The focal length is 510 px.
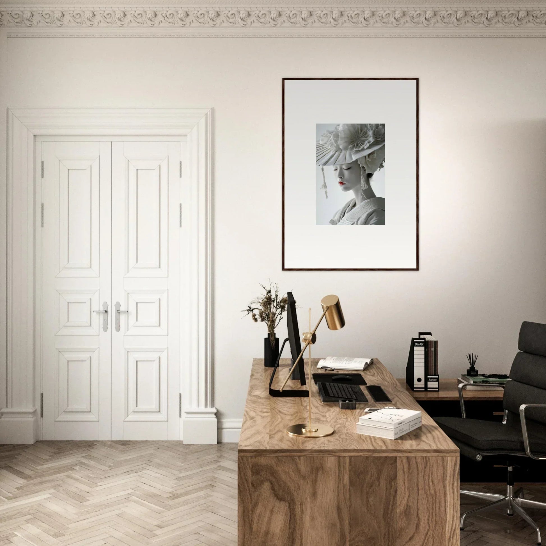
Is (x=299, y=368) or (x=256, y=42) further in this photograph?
(x=256, y=42)

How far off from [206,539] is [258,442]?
1.06 metres

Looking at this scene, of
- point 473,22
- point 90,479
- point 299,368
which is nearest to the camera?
point 299,368

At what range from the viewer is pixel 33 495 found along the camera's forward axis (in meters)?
3.10

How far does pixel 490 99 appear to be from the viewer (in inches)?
155

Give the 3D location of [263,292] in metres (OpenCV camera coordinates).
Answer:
(-0.07, 0.16, 4.00)

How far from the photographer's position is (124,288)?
405 cm

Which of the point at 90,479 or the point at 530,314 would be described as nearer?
the point at 90,479

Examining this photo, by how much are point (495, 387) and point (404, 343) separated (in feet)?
2.41

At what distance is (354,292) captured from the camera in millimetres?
3986

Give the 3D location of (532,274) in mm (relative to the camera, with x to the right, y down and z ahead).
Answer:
(2036, 14, 3973)

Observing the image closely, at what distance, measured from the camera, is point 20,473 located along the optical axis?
3420 millimetres

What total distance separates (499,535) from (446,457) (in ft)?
4.06

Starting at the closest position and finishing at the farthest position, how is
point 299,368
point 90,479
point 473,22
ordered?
point 299,368 → point 90,479 → point 473,22

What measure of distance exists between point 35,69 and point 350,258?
286cm

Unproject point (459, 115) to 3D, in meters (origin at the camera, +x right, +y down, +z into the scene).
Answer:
(1.45, -1.22, 3.94)

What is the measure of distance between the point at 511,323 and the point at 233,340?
86.1 inches

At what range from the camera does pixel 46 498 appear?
10.0 ft

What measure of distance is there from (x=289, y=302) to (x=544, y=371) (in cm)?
156

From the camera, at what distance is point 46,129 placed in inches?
156

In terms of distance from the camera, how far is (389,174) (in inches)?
156

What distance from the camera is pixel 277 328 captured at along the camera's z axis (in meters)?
4.00

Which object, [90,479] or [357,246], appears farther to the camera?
[357,246]
